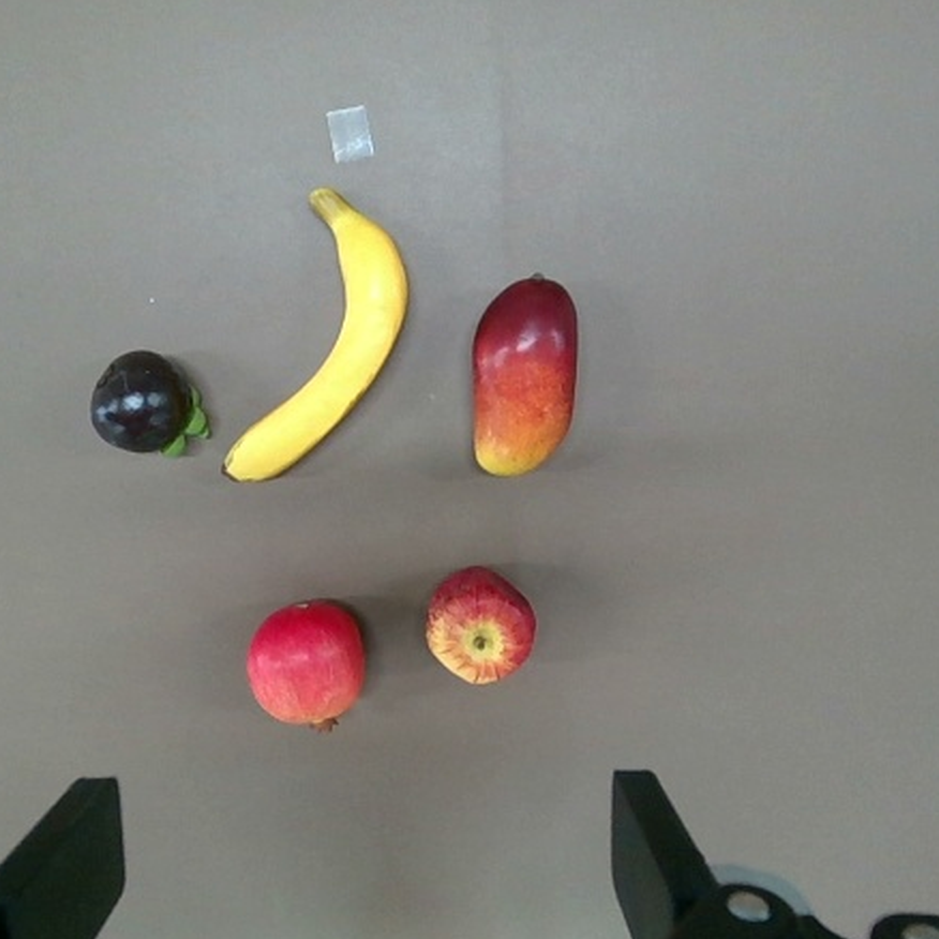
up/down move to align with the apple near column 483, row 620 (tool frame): down: 5.6 cm
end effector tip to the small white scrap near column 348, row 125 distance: 43.9 cm
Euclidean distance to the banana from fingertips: 36.8 cm
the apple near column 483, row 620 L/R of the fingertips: right
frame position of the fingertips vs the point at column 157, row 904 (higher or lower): higher
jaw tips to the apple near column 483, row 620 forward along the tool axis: 34.6 cm
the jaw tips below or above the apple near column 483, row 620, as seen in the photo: below
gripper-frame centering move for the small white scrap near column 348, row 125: left: 3.7 cm, up: 24.6 cm
